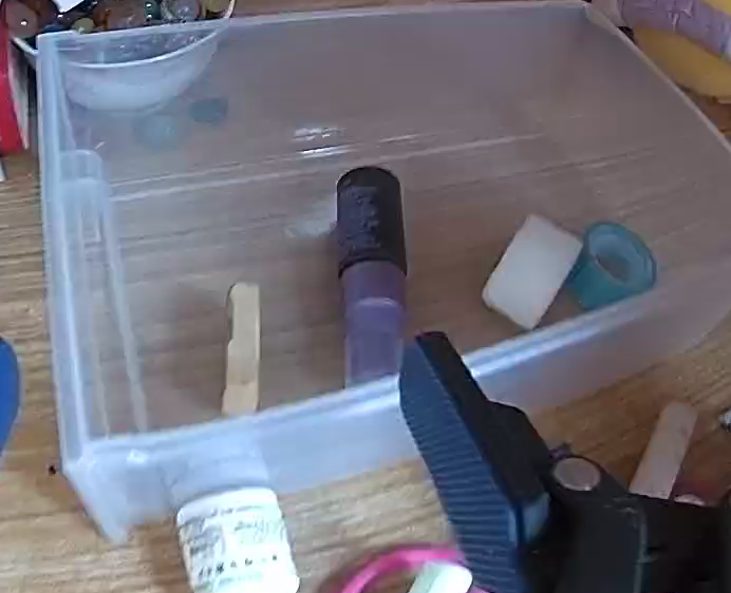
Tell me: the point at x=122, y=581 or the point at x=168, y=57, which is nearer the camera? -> The point at x=122, y=581.
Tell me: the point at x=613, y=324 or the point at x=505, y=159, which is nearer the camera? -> The point at x=613, y=324.
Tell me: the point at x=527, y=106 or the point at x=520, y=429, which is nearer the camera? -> The point at x=520, y=429.
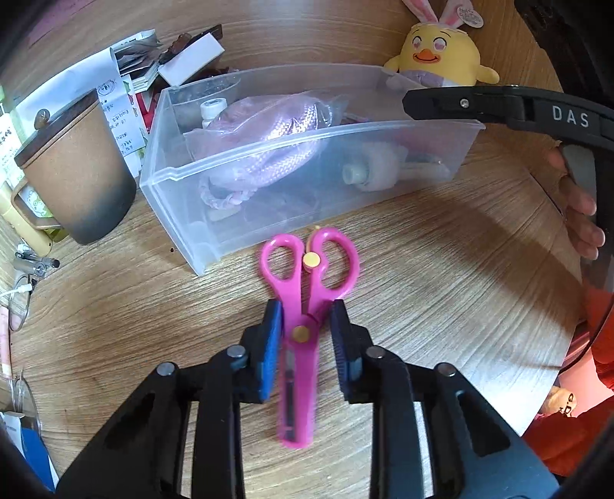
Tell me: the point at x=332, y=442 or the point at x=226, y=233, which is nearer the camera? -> The point at x=332, y=442.
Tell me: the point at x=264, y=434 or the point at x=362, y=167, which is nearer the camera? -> The point at x=264, y=434.
